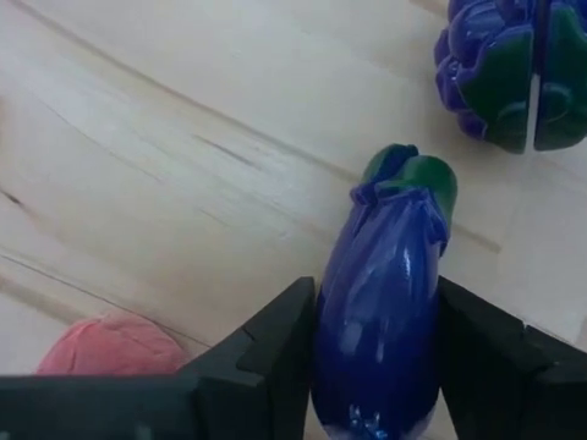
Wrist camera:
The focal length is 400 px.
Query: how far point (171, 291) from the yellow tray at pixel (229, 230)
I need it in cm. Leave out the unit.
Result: not visible
Query: Determine the distance from point (273, 42) to point (67, 218). I need it in cm. Leave out the unit.
Result: 7.9
Query: how far away is point (221, 214) from the camera in this shot
I need it in cm. Leave out the unit.
Result: 11.7
Query: Estimate the distance between the camera and the purple toy eggplant. I need it in cm. Leave out the unit.
Result: 8.2
